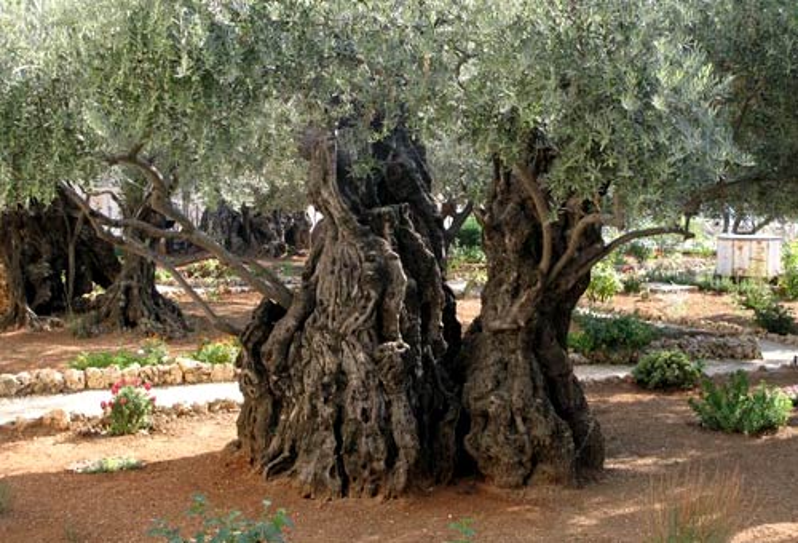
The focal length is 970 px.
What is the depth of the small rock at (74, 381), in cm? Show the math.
Opposite edges: (74, 368), (74, 391)
Actual size ≈ 26.8 cm
Size in the image = 391 − 368 = 23 px
Depth = focal length × actual size ÷ size in the image = 970 × 26.8 ÷ 23 = 1130.3 cm
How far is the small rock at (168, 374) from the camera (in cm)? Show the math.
Opposite edges: (158, 374), (182, 374)
Actual size ≈ 29.1 cm
Size in the image = 182 − 158 = 24 px
Depth = focal length × actual size ÷ size in the image = 970 × 29.1 ÷ 24 = 1176.1 cm
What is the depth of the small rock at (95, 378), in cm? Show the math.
Opposite edges: (85, 378), (107, 378)
Actual size ≈ 26.4 cm
Size in the image = 107 − 85 = 22 px
Depth = focal length × actual size ÷ size in the image = 970 × 26.4 ÷ 22 = 1164.0 cm
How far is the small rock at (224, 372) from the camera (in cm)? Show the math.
Opposite edges: (211, 372), (235, 372)
Actual size ≈ 30.0 cm
Size in the image = 235 − 211 = 24 px
Depth = focal length × actual size ÷ size in the image = 970 × 30.0 ÷ 24 = 1212.5 cm
